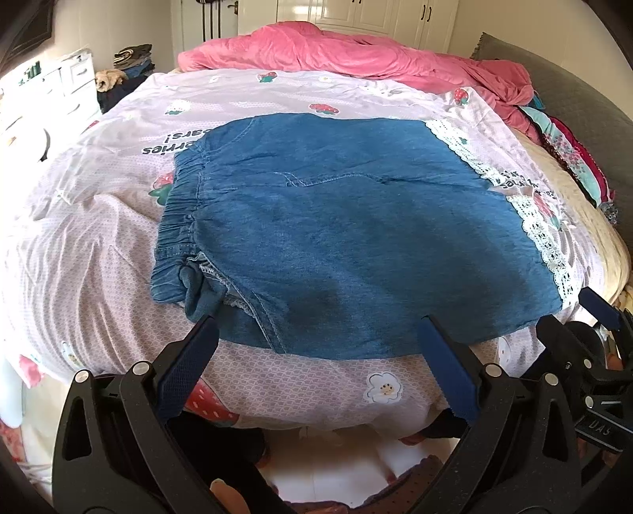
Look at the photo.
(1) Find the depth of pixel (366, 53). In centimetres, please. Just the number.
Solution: 64.0
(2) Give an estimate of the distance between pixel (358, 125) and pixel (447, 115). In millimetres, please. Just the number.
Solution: 380
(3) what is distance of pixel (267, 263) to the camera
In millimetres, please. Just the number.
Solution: 168
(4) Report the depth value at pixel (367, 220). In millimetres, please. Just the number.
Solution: 217
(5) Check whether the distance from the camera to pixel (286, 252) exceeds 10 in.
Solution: Nope
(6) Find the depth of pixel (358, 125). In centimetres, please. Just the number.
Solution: 34.6
